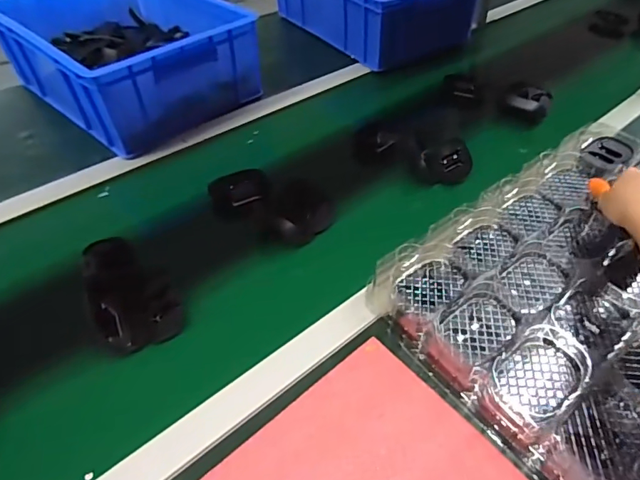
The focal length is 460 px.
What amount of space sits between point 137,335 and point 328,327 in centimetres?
20.9

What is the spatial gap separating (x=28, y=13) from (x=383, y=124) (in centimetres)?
67.0

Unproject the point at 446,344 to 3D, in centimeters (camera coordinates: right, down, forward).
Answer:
(13.2, 10.7, 46.3)

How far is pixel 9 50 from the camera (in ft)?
2.725

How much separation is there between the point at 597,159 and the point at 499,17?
59.9 cm

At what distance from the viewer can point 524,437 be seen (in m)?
0.408

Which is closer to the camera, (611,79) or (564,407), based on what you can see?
(564,407)

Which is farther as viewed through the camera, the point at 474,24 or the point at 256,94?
the point at 474,24

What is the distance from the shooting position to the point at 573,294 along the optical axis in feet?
1.636

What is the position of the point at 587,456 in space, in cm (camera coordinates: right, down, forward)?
(23.8, 19.3, 38.9)

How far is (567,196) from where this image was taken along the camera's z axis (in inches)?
23.87

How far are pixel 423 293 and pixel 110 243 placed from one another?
0.386m

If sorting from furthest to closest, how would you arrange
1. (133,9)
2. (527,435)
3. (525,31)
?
(525,31) > (133,9) > (527,435)

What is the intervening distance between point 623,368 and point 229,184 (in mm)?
542

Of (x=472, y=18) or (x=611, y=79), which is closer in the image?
(x=472, y=18)

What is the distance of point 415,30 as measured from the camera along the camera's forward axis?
2.972 ft

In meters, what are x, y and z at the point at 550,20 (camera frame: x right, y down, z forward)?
(0.575, -0.547, 1.089)

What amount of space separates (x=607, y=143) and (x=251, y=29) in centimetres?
60.3

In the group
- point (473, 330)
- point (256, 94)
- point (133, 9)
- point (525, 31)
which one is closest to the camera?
point (473, 330)

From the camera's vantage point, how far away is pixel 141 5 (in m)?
0.973

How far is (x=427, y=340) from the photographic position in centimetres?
47.0

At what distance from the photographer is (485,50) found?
1.122 m

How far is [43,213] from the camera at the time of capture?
27.70 inches
